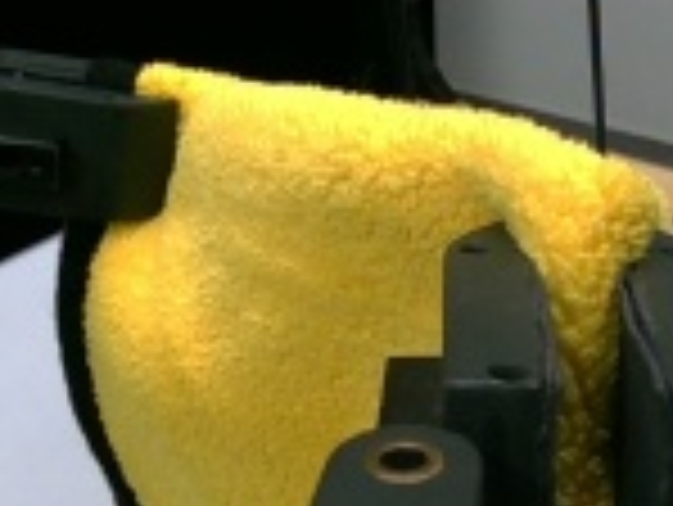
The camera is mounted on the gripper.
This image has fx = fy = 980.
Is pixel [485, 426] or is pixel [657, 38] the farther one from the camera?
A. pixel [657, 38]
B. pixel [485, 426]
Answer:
A.
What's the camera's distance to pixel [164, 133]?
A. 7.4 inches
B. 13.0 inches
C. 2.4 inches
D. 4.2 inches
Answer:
A.
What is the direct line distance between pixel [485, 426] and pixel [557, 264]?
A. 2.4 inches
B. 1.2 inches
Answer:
B.
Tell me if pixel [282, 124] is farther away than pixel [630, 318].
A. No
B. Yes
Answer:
B.
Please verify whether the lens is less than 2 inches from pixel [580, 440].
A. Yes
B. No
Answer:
B.
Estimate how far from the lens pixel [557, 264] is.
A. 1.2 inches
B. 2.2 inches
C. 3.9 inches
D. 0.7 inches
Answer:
C.
